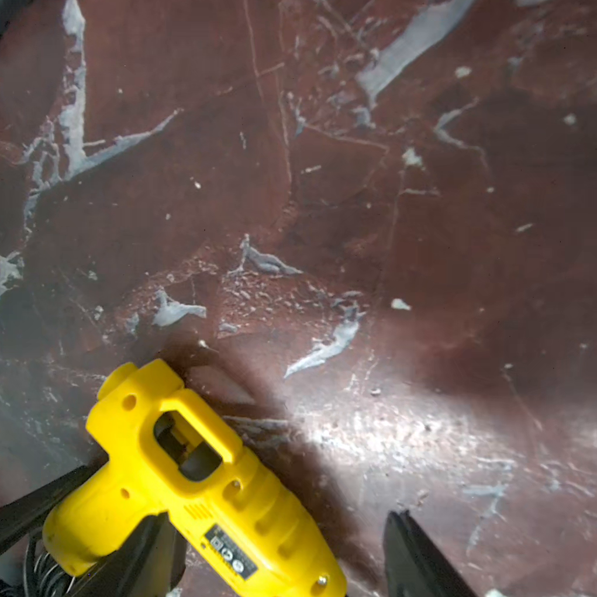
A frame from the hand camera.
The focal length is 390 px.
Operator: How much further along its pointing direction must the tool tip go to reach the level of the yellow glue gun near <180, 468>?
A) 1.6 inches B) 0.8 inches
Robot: A)
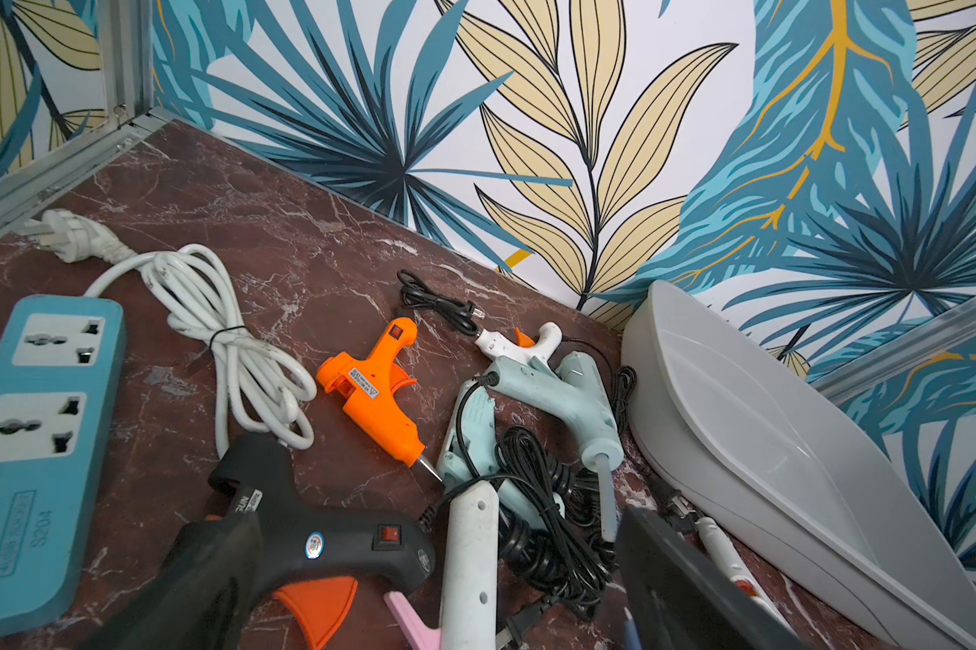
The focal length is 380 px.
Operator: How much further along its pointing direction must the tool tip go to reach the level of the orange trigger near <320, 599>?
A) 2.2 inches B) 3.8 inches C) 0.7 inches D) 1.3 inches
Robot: A)
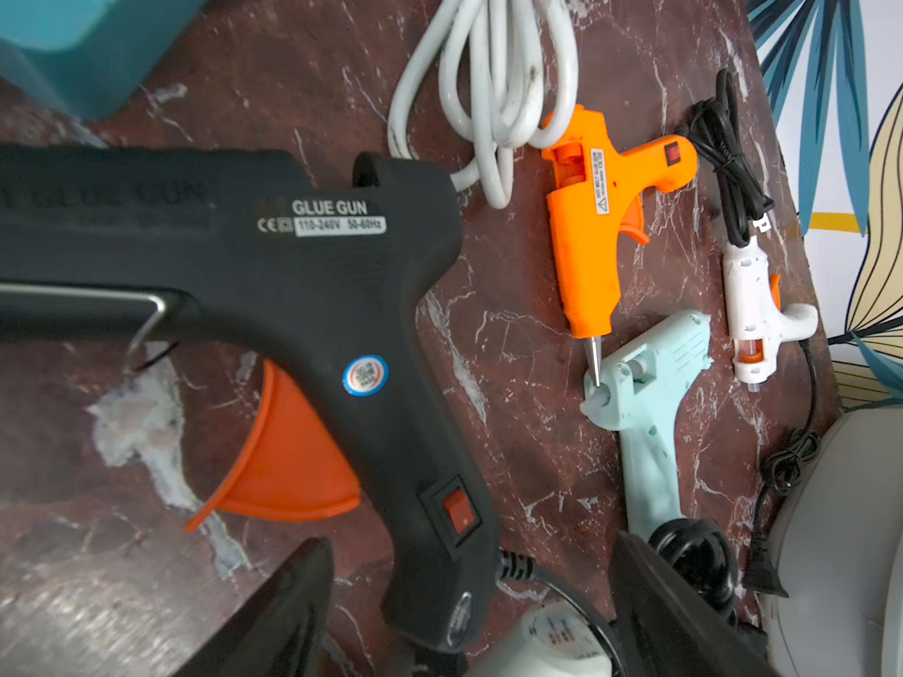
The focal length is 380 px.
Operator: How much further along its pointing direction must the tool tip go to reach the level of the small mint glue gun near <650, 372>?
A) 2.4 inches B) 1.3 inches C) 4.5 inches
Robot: C)
